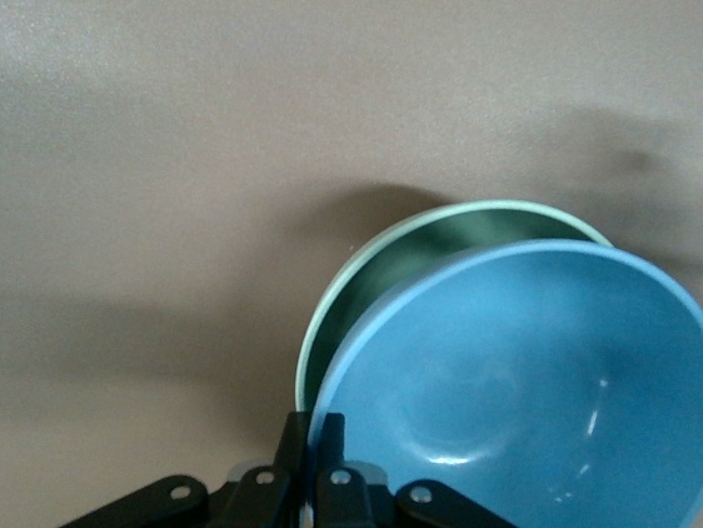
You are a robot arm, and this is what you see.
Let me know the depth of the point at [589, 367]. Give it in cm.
18 centimetres.
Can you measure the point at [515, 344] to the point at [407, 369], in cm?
4 centimetres.
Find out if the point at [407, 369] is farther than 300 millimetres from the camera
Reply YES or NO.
NO.
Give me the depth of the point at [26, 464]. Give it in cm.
21 centimetres.
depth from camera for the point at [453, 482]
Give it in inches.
7 inches.
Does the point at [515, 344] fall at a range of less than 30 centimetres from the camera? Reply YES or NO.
YES.
